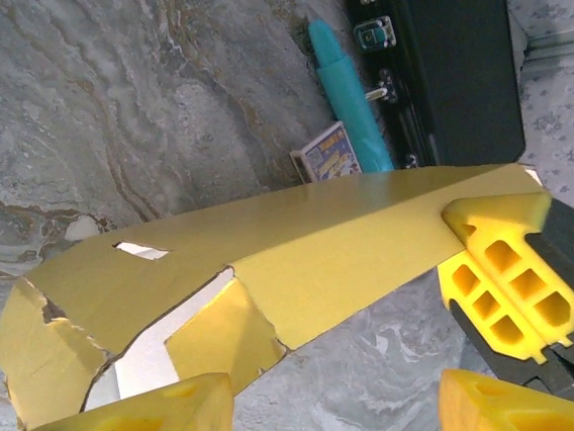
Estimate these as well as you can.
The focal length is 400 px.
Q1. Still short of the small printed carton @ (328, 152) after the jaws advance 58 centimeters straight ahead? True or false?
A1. False.

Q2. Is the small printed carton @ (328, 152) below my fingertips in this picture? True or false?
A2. False.

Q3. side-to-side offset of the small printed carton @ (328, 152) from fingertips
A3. Left: 0.4 centimeters.

